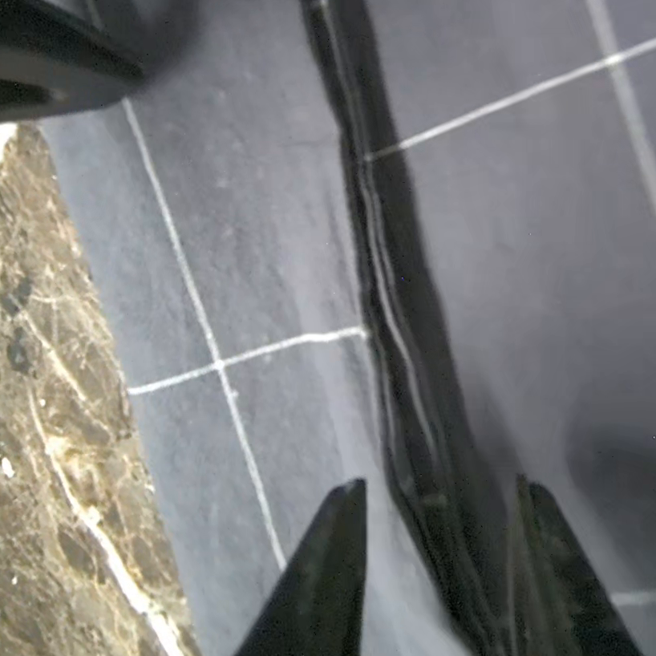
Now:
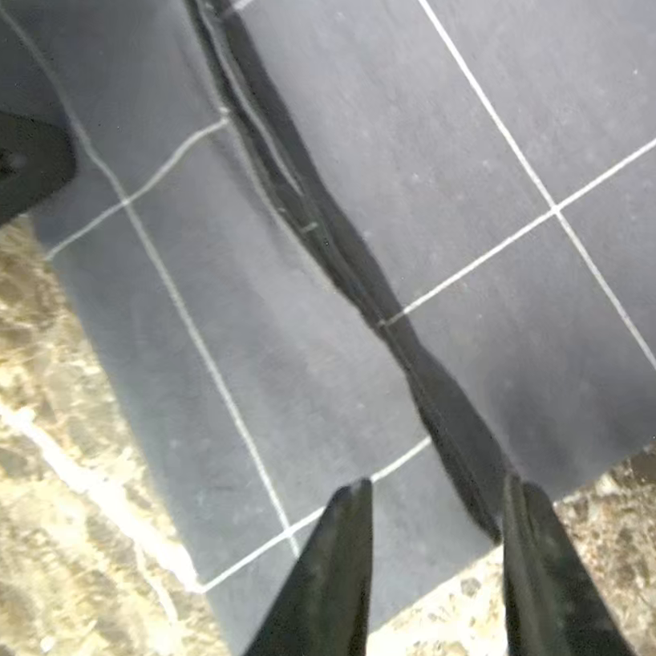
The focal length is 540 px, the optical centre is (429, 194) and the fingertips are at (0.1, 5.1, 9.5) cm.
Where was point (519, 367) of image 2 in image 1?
out of view
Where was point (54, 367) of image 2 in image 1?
[127, 481]
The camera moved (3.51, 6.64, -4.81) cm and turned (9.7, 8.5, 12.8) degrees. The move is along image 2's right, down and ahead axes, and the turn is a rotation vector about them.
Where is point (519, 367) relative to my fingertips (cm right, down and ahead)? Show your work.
Match in image 1: out of view, so can't triangulate
Estimated depth ≈ 14.8 cm
Right of the camera ≈ 2.4 cm
Down from the camera ≈ 4.4 cm
From the fingertips = (right, down, depth) - fingertips = (2.4, 4.4, 14.8) - (0.1, 5.1, 9.5) = (2.3, -0.7, 5.3) cm
Would closing now pinch that exact spot? no
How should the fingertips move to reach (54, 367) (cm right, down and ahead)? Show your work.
Match in image 1: (127, 481)
Lens distortion: small
With the camera's turn undone = (127, 481) rotated by (-9.7, -8.5, -12.8) degrees = (64, 738)
Disparity in y = 738 - 367 = 371 px
Pixels from centre = 738 - 194 = 544 px
Depth = (focal length * move down - pixels from centre * move ahead) / disparity = (540 * 6.64 - 544 * (-4.81)) / 371 = (3585.6 - (-2616.64)) / 371 = 6202.24 / 371 = 16.7 cm
Right of the camera ≈ -11.6 cm
Down from the camera ≈ 5.0 cm
From the fingertips = (right, down, depth) - fingertips = (-11.6, 5.0, 16.7) - (0.1, 5.1, 9.5) = (-11.7, -0.1, 7.2) cm
Would closing now pinch that exact spot? no
